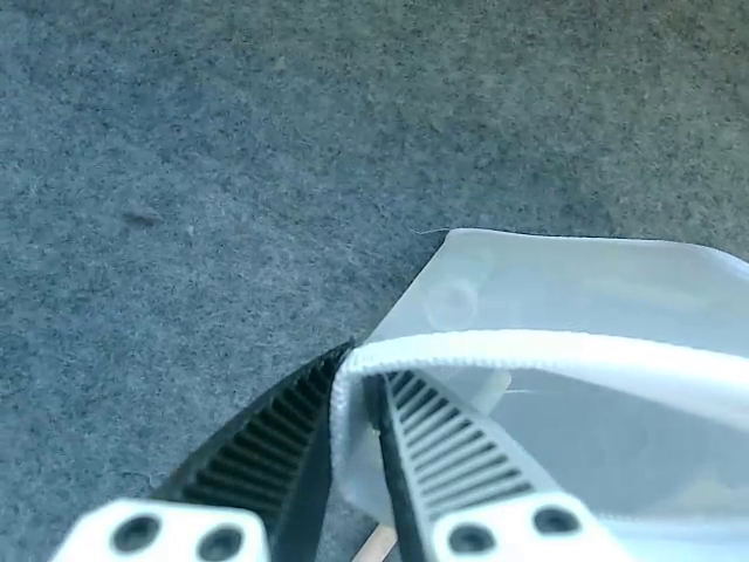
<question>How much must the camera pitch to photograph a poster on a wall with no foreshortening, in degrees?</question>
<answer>79 deg</answer>
